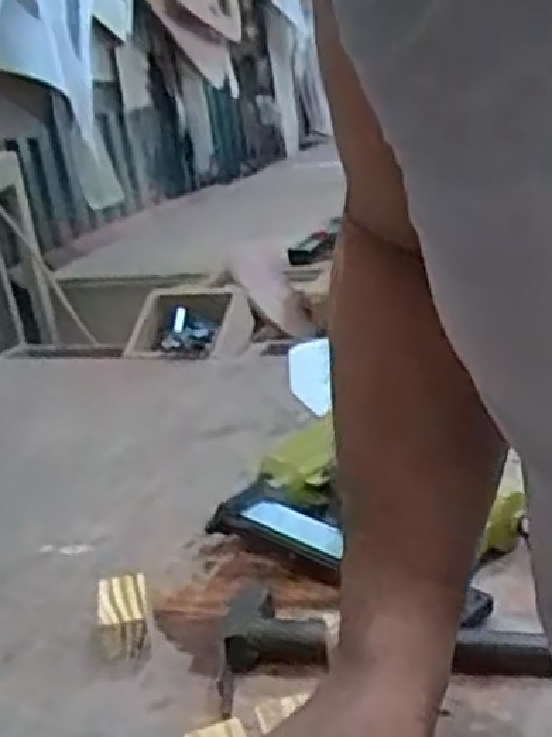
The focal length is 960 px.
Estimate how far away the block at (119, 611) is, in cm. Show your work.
Endpoints: (121, 574), (124, 660)
True span ≈ 7.1 cm
Span in the image = sqrt((124 - 121)^2 + (660 - 574)^2) = 86 px
Depth = focal length * true span / span in the image = 960 * 7.1 / 86 = 79.3 cm
